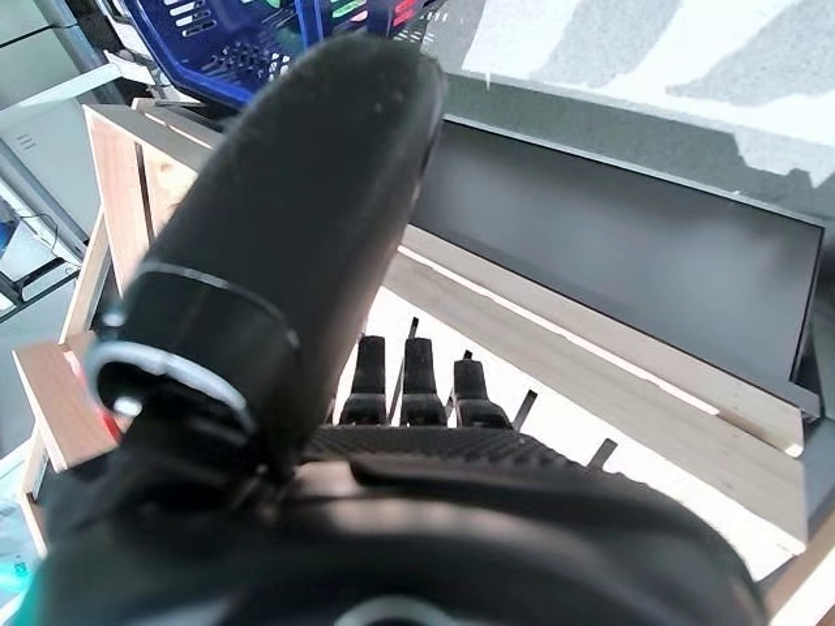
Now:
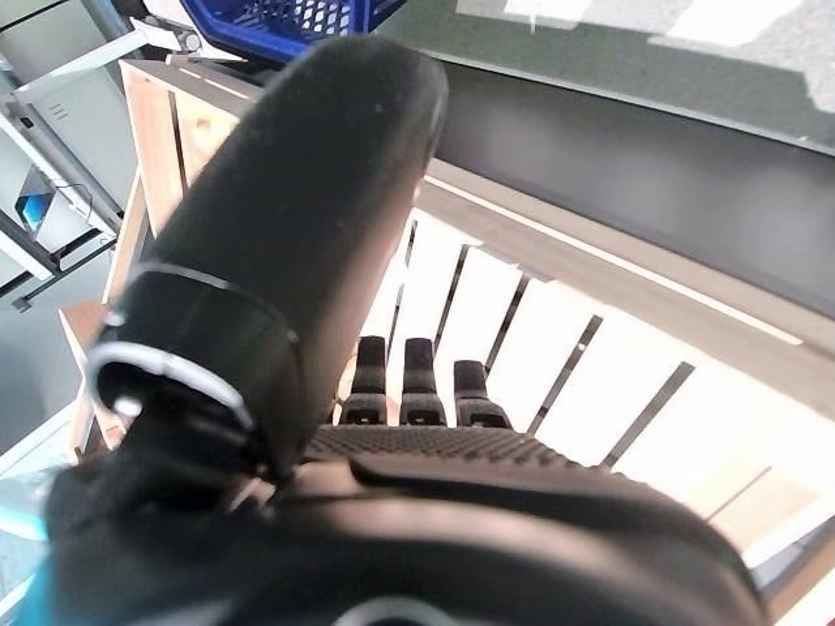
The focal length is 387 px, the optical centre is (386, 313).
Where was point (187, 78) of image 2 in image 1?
[151, 125]
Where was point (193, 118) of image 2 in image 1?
[158, 161]
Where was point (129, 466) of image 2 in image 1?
on the gripper
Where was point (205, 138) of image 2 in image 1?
[169, 180]
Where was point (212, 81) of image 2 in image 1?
[176, 128]
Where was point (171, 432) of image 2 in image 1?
on the gripper
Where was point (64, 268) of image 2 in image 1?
[27, 297]
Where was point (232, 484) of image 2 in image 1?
on the gripper
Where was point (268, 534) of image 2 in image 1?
on the gripper
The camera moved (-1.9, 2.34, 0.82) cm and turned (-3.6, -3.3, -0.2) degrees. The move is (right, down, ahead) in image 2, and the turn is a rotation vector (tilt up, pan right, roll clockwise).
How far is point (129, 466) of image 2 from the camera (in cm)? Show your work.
In image 1: it moves with the camera, so can't triangulate
Depth ≈ 4.9 cm
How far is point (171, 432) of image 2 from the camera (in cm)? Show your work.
In image 1: it moves with the camera, so can't triangulate
Depth ≈ 5.0 cm
